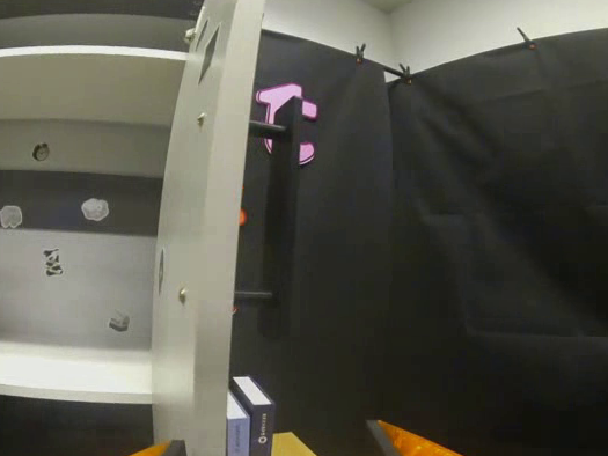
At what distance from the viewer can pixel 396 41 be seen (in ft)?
6.12

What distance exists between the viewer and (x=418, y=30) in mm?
1753

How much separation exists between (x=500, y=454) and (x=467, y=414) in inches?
6.96

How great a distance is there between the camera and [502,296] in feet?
2.89

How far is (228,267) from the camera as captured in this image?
15.2 centimetres

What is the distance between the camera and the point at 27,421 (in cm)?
50.5

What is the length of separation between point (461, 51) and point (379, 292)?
4.563 feet

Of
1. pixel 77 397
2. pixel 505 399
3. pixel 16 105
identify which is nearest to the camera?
pixel 77 397

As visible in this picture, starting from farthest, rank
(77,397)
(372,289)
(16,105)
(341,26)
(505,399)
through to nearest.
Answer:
1. (341,26)
2. (372,289)
3. (505,399)
4. (16,105)
5. (77,397)

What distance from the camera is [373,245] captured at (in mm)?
1128

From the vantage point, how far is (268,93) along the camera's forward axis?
105.4 centimetres

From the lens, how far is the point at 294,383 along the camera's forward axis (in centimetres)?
96.0

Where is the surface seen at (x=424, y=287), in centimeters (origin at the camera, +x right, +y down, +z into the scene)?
(36.6, 19.3, 106.6)

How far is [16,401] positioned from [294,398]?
741mm

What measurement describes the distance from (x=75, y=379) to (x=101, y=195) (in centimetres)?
40.6

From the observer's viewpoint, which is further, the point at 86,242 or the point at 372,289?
the point at 372,289

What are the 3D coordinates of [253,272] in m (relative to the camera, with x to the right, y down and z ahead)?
(-0.131, 0.130, 0.948)

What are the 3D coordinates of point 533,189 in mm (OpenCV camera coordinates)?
(618, -141, 864)

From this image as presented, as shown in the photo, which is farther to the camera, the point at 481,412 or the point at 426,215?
the point at 426,215

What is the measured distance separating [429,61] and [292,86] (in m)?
1.01

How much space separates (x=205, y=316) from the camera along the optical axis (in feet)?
0.47

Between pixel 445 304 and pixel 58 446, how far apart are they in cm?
104.8

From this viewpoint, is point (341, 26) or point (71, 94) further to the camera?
point (341, 26)
